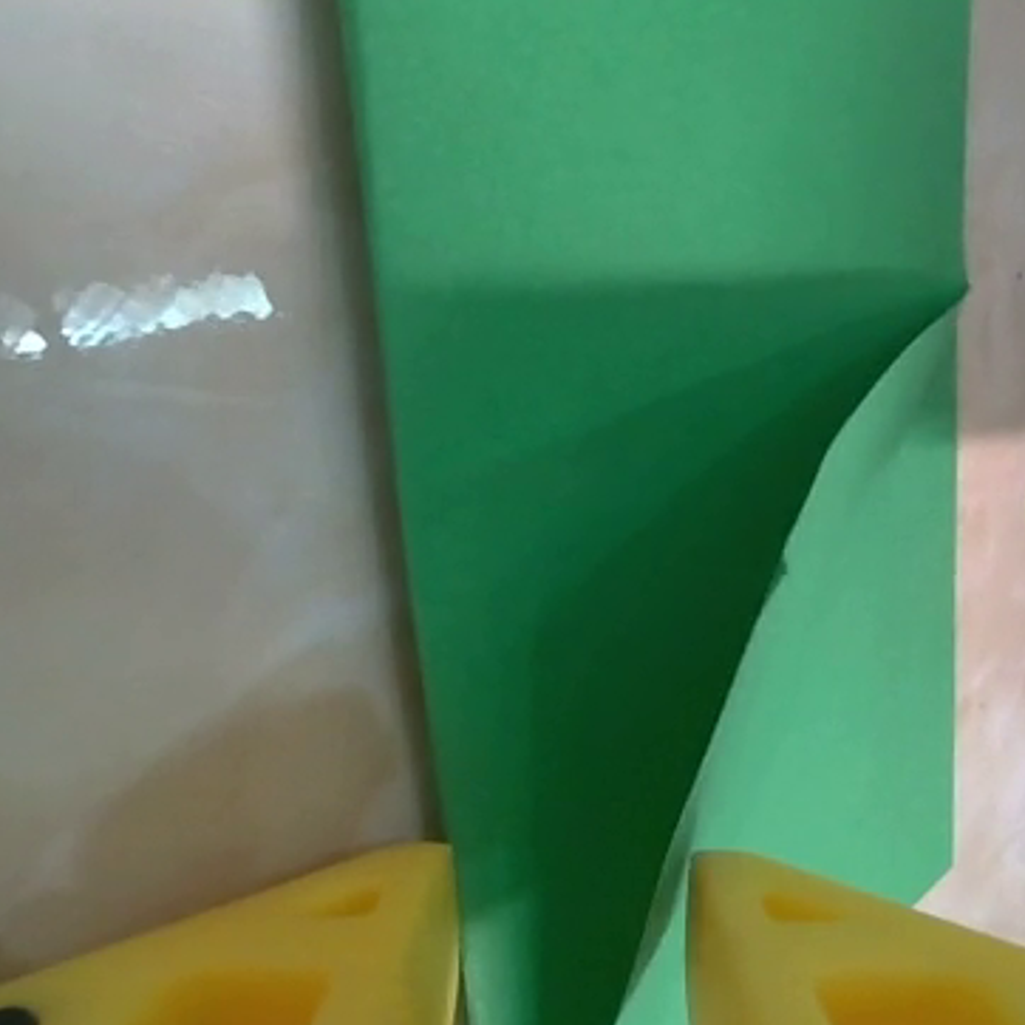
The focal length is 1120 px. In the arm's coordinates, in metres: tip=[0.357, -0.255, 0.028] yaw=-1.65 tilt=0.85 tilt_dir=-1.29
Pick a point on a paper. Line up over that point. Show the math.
Paper: at (638, 230)
Spot straight below the gripper: (506, 865)
Error right in the image ≈ 0.017 m
Error up in the image ≈ 0.055 m
Image right, in the arm's axes = (cos(yaw), sin(yaw)) = (cos(-1.65), sin(-1.65)) = (-0.079, -0.997)
Image up, in the arm's axes = (-sin(yaw), cos(yaw)) = (0.997, -0.079)
Move = error right * image right + error up * image up = 0.017 * (-0.079, -0.997) + 0.055 * (0.997, -0.079) = (0.053, -0.021) m
Target = tip + move = (0.357, -0.255) + (0.053, -0.021) = (0.410, -0.276) m
Length of the move = sqrt(0.053^2 + (-0.021)^2) = 0.057 m
Already lined up (within 0.02 m)? 0.057 >= 0.02, so no
